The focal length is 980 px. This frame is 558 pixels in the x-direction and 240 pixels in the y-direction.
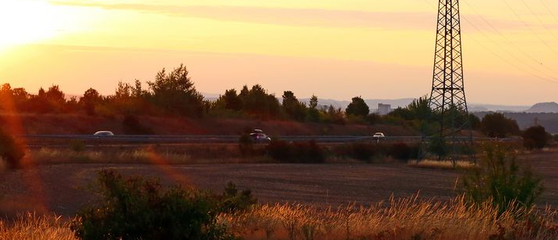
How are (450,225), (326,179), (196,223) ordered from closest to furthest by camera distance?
(196,223), (450,225), (326,179)

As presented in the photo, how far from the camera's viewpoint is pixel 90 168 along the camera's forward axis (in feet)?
189

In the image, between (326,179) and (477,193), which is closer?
(477,193)

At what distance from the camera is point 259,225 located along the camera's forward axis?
66.4 ft

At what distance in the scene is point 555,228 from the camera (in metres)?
15.7

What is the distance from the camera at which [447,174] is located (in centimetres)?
6623

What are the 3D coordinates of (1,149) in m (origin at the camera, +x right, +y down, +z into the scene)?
(-14.95, 1.57, 53.42)

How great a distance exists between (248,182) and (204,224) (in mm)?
41947

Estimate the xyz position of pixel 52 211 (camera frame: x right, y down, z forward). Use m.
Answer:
(-7.37, 2.98, 32.22)

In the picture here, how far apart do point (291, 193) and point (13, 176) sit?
1465cm

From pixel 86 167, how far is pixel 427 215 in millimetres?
42908

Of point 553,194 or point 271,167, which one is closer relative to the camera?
point 553,194

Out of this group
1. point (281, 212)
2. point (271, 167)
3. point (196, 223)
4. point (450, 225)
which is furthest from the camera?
point (271, 167)

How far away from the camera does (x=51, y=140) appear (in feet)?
245

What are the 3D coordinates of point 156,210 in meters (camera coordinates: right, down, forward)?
(-1.38, 1.01, 11.08)

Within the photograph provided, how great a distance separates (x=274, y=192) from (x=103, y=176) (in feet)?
112

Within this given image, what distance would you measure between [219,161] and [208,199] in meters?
61.9

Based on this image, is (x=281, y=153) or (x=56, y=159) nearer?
(x=56, y=159)

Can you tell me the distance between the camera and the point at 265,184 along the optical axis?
2057 inches

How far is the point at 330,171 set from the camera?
68222 mm

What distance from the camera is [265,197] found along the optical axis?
41.8 meters

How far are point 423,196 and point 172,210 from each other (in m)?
34.1

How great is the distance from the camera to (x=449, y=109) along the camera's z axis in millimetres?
61350
